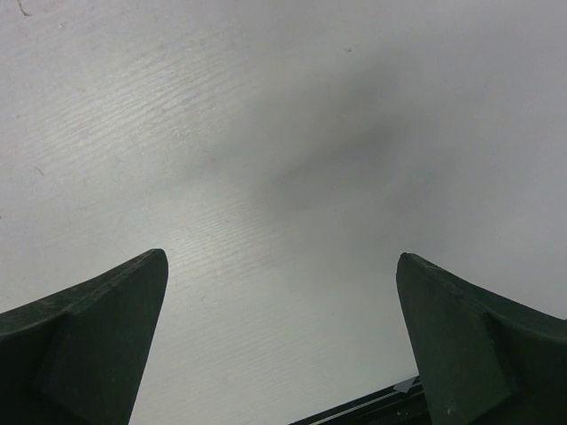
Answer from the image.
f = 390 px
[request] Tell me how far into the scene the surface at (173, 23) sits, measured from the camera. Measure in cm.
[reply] About 20.5 cm.
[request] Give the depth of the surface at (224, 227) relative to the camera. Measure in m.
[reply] About 0.238 m.
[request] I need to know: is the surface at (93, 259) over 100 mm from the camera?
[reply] Yes.
